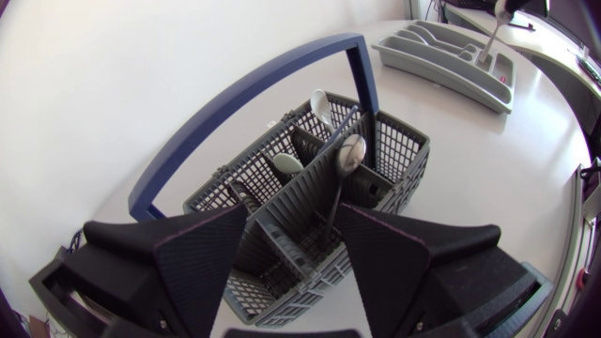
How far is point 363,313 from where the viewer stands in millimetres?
179

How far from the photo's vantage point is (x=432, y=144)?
28.9 cm

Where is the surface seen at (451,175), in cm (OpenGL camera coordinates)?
(23.2, -3.2, -24.5)

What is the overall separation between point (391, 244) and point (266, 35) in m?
0.70

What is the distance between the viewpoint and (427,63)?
34.7 cm

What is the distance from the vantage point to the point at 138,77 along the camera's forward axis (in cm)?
44.5

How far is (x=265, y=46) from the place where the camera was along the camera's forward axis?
634 millimetres

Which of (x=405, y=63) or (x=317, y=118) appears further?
(x=405, y=63)

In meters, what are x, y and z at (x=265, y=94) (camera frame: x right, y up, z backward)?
(-0.069, 0.155, -0.542)

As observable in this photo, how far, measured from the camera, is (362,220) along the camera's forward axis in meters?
0.08

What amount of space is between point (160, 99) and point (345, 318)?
25.46 inches

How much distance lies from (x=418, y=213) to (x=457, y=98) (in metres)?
0.28

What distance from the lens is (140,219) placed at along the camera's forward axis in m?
0.10

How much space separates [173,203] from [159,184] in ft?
1.11

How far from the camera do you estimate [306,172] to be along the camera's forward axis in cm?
19.5

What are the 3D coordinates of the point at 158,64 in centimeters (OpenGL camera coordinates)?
(-36.6, 24.4, -46.5)

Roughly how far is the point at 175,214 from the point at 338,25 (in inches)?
34.20

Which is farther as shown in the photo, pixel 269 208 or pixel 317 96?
pixel 317 96

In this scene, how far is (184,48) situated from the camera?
0.49 meters

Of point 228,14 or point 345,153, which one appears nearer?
point 345,153

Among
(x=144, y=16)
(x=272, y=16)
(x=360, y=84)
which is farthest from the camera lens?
(x=272, y=16)

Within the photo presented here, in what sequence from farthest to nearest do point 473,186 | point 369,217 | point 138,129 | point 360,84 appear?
point 138,129
point 473,186
point 360,84
point 369,217

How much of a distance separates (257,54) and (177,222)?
672mm
